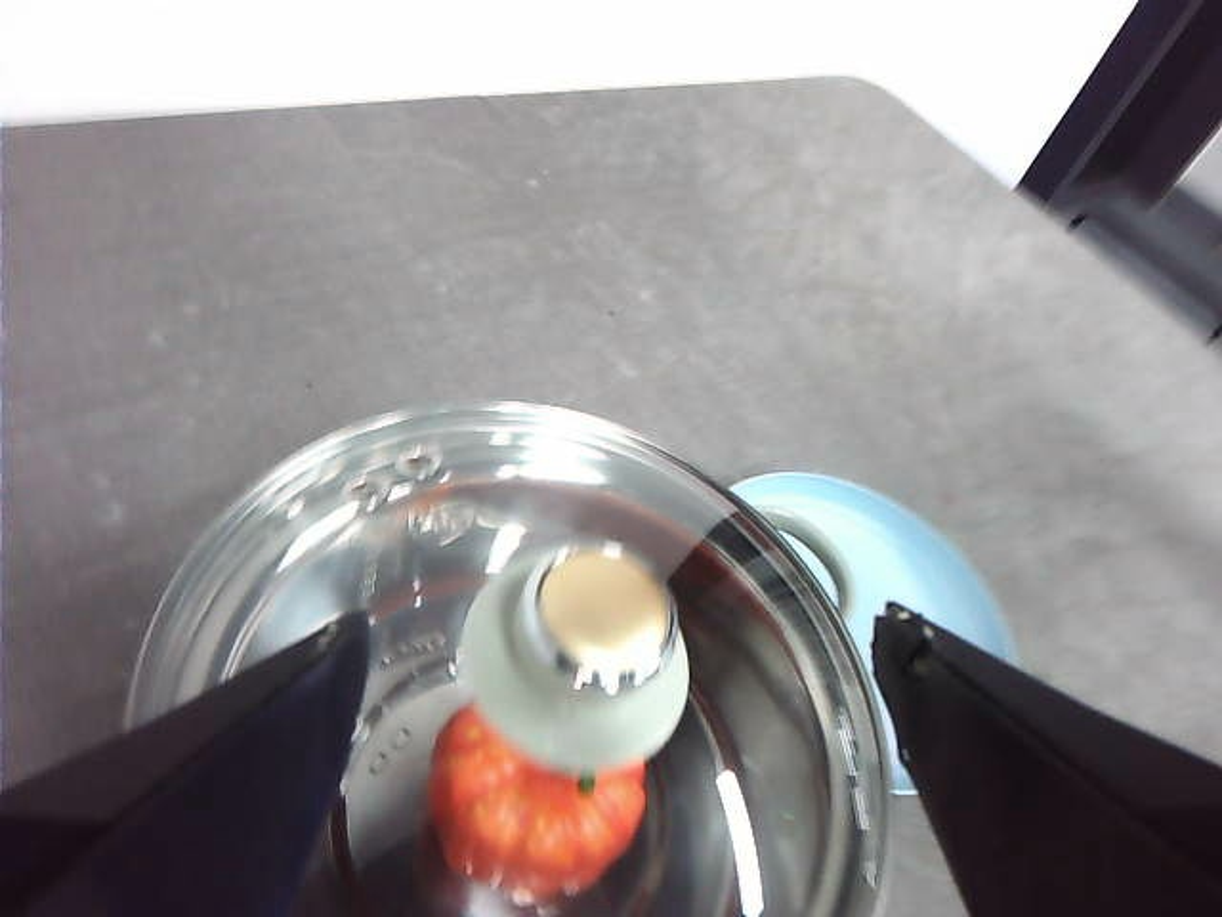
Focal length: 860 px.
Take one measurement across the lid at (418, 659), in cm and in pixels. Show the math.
Physical size ≈ 24.4 cm
Edge pixels: (140, 659), (854, 659)
Size in pixels = 854 − 140 = 714 px
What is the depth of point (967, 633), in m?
0.502
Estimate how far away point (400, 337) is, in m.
0.558
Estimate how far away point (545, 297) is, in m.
0.619
